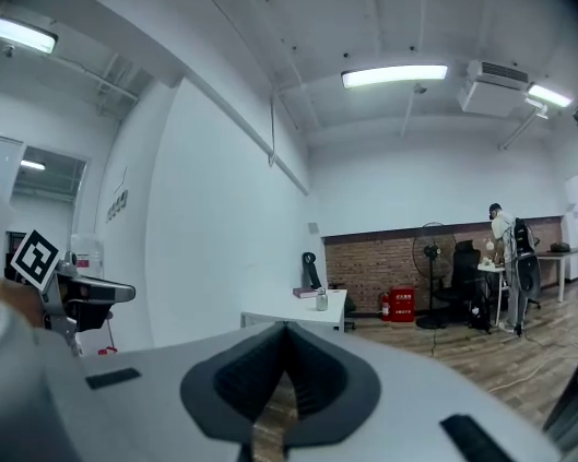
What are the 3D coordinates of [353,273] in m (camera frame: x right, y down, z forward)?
(1.110, 0.722, 2.671)

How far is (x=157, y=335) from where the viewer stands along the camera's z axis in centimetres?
48.7

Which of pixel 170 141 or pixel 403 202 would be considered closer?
pixel 170 141

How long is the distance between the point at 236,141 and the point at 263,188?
477mm

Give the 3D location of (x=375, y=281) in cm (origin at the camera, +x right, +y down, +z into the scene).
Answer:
(145.4, 82.9, 251.7)

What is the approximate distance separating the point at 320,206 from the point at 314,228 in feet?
1.454

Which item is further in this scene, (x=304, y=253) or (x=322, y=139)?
(x=322, y=139)

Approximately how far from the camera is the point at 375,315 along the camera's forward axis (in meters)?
2.420

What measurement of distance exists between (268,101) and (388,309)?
3372 millimetres

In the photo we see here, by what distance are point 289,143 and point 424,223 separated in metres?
2.401

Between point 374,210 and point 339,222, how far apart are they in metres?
0.614

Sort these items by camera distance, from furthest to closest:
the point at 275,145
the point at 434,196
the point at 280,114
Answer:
the point at 434,196, the point at 280,114, the point at 275,145

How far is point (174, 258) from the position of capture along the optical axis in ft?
2.100

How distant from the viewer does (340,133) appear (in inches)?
105.78

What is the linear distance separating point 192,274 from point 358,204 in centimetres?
262.6

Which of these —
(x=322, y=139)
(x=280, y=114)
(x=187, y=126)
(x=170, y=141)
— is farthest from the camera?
(x=322, y=139)

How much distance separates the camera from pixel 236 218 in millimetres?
1089

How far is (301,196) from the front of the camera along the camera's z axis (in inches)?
101.18

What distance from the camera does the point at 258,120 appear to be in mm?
1411

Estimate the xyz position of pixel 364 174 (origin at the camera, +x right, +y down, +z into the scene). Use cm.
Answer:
(130.5, -99.7, 267.5)

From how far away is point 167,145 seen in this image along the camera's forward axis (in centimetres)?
64.1

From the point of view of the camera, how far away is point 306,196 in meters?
2.805
